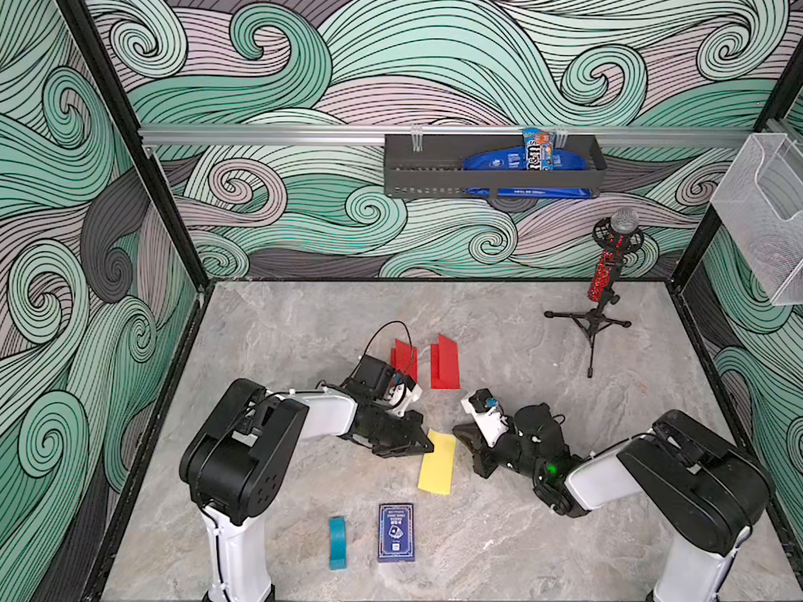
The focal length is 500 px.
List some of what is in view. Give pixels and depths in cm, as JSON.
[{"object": "black microphone tripod stand", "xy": [592, 322], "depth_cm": 107.7}, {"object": "teal small block", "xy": [337, 526], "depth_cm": 85.0}, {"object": "blue snack packet", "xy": [538, 151], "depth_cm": 91.7}, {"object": "blue card box", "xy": [395, 522], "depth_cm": 84.6}, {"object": "red black microphone", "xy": [620, 234], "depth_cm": 97.5}]
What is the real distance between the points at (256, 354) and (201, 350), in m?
0.123
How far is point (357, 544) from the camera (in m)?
0.838
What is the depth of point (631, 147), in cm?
101.4
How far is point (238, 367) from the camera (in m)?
1.073
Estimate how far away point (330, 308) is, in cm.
119.4
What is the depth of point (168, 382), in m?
1.106
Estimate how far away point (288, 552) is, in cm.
83.0
